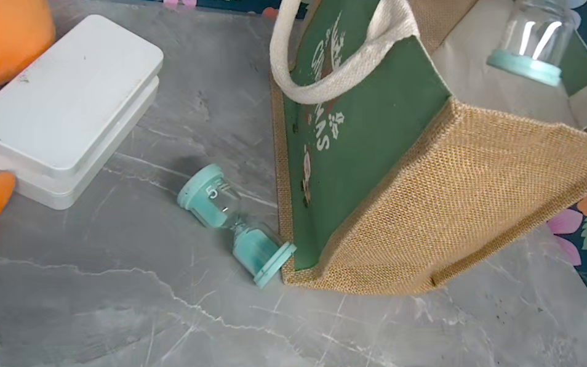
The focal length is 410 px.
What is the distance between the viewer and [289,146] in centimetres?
44.5

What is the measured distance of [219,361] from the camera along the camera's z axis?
32.9 centimetres

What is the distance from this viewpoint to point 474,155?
0.23 m

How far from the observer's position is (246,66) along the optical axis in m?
0.49

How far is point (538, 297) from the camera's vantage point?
1.608 ft

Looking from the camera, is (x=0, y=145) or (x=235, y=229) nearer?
(x=0, y=145)

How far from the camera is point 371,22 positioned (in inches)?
9.81

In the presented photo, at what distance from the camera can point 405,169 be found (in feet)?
0.80

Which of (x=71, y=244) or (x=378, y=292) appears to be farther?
(x=378, y=292)

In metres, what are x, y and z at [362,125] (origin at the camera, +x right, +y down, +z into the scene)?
(0.049, -0.038, 0.282)

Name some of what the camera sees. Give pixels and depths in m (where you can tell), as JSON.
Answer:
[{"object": "canvas bag", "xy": [456, 190], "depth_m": 0.268}, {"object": "teal hourglass", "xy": [543, 10]}]

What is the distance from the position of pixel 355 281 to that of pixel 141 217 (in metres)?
0.18

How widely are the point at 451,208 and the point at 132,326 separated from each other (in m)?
0.24

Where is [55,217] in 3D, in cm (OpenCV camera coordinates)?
(-17.1, 2.2, 33.8)

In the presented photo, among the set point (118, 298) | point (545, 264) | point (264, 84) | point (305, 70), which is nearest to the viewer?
point (118, 298)

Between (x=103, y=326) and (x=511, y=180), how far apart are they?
0.30 metres

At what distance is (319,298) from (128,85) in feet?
0.76

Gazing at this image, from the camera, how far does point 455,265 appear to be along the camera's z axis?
0.40m
